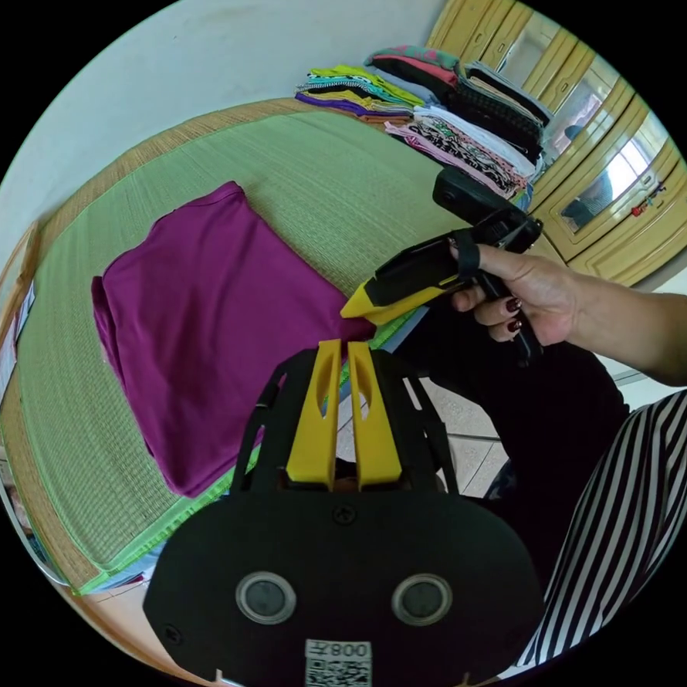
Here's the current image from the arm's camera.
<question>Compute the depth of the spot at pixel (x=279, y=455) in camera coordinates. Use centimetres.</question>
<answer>approximately 6.5 centimeters</answer>
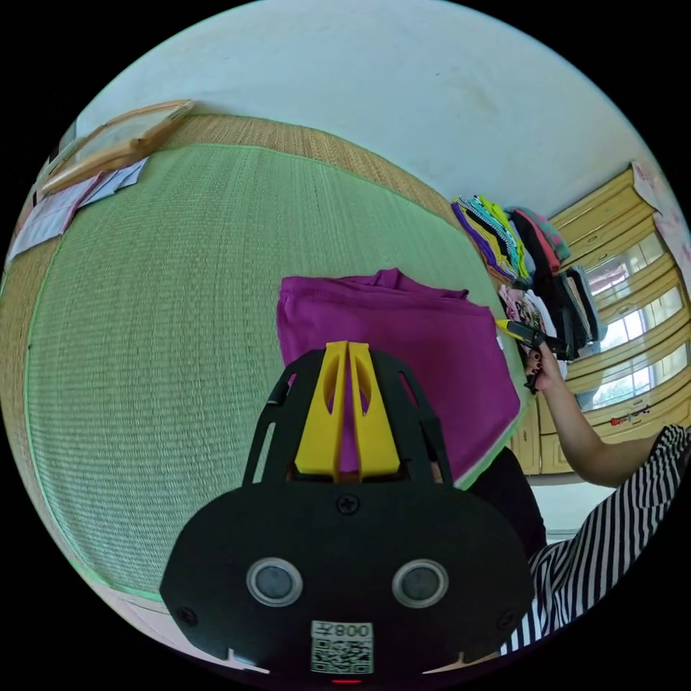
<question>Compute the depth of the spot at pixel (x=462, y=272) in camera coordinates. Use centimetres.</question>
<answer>approximately 45.4 centimeters</answer>
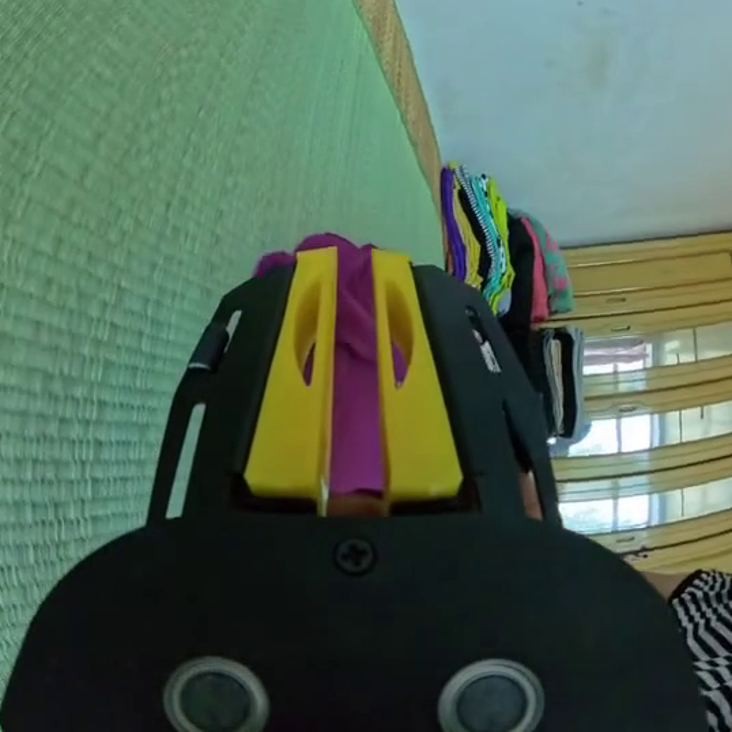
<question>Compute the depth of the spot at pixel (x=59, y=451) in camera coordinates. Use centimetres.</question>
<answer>approximately 10.1 centimeters</answer>
